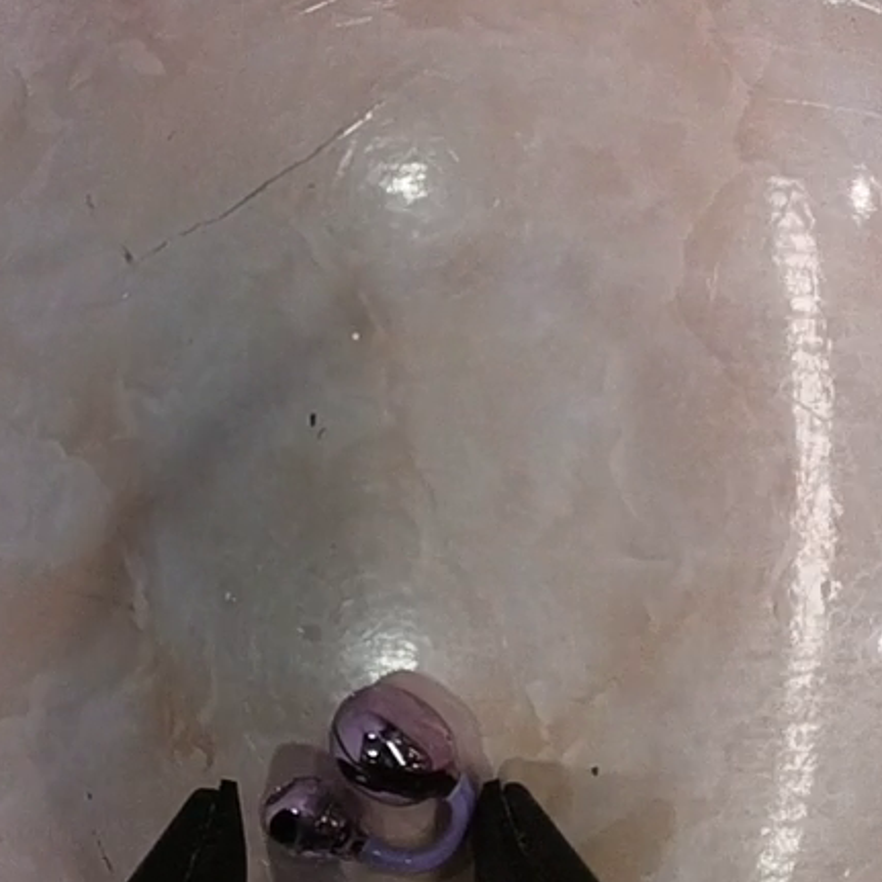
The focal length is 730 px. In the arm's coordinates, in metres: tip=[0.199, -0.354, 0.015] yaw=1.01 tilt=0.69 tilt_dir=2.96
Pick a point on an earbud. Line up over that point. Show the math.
Earbud: at (393, 745)
Spot straight below the gripper: (366, 808)
Gap right in the image ≈ 0.006 m
Gap up in the image ≈ 0.012 m
Image right, in the arm's axes = (cos(yaw), sin(yaw)) = (cos(1.01), sin(1.01)) = (0.532, 0.847)
Image up, in the arm's axes = (-sin(yaw), cos(yaw)) = (-0.847, 0.532)
Move = gap right × image right + gap up × image up = 0.006 × (0.532, 0.847) + 0.012 × (-0.847, 0.532) = (-0.007, 0.011) m
Goal = tip + move = (0.199, -0.354) + (-0.007, 0.011) = (0.192, -0.343) m
Distance to move = √((-0.007)² + 0.011²) = 0.013 m
Lined up already (within 0.02 m)? 0.013 < 0.02, so yes
